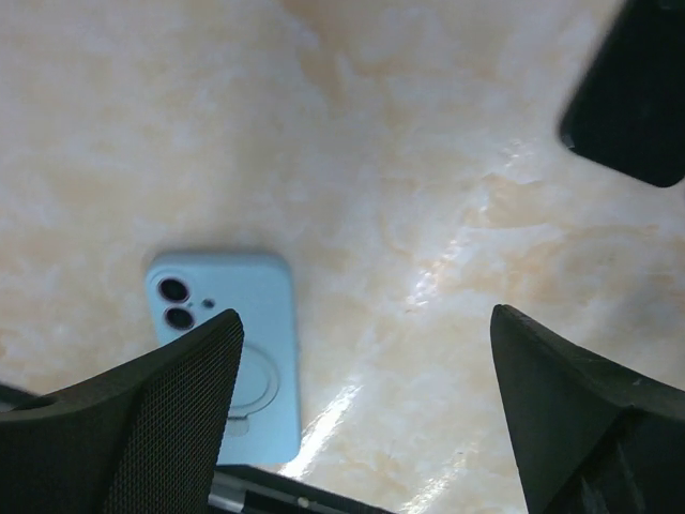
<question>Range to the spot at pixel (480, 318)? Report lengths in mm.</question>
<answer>approximately 264 millimeters</answer>
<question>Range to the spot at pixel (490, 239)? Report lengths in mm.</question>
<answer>approximately 240 millimeters</answer>
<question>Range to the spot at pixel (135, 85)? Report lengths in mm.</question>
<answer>approximately 207 millimeters</answer>
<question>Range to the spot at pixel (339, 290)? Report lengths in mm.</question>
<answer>approximately 256 millimeters</answer>
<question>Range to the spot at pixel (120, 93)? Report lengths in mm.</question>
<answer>approximately 209 millimeters</answer>
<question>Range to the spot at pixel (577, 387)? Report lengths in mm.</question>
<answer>approximately 86 millimeters</answer>
